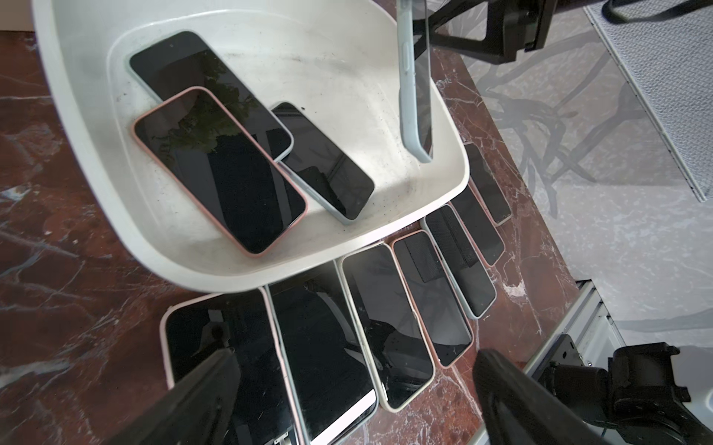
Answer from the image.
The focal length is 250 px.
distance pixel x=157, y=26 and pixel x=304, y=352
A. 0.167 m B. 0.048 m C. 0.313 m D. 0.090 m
C. 0.313 m
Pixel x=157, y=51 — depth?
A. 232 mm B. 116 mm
A. 232 mm
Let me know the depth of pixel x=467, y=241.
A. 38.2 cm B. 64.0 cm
A. 38.2 cm
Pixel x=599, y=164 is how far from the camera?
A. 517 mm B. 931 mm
A. 517 mm
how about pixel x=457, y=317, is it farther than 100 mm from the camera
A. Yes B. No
A. Yes
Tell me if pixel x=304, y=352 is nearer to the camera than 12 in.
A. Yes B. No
A. Yes
